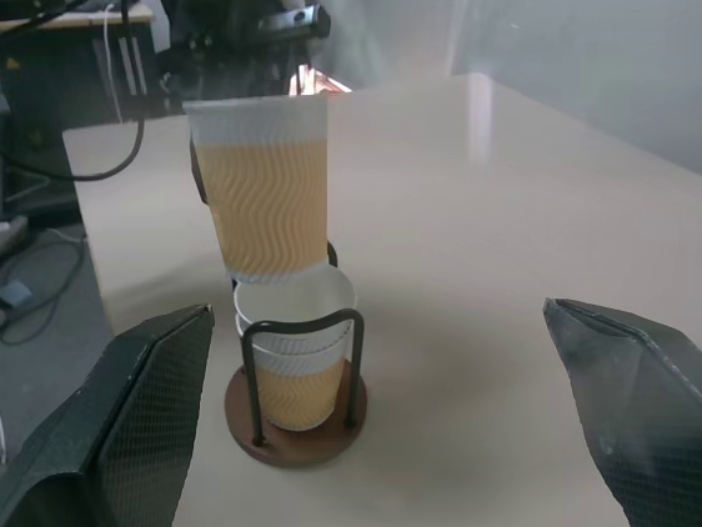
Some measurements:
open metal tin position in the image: No open metal tin visible
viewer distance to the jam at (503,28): Can't see any jam
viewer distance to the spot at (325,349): 28.0 cm
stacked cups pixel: (295,351)
